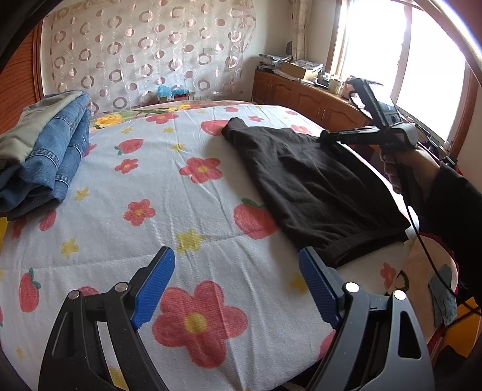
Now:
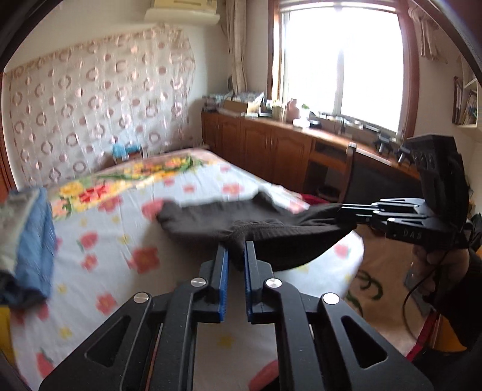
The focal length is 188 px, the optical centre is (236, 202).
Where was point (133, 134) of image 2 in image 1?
[182, 78]
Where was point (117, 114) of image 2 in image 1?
[168, 56]
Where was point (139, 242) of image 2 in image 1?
[196, 152]
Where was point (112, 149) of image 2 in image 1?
[157, 89]
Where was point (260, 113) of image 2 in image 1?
[316, 83]
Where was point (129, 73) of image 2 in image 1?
[185, 20]
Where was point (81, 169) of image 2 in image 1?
[121, 105]
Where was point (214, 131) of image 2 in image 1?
[266, 90]
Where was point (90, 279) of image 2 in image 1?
[123, 183]
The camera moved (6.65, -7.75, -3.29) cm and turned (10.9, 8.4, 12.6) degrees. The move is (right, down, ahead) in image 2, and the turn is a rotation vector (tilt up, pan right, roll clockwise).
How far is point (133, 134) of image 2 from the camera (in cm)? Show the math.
In image 1: (182, 78)
Lens distortion: too large to triangulate
Depth ≈ 173.6 cm
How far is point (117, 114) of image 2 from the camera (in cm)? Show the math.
In image 1: (168, 56)
Lens distortion: too large to triangulate
Depth ≈ 150.9 cm
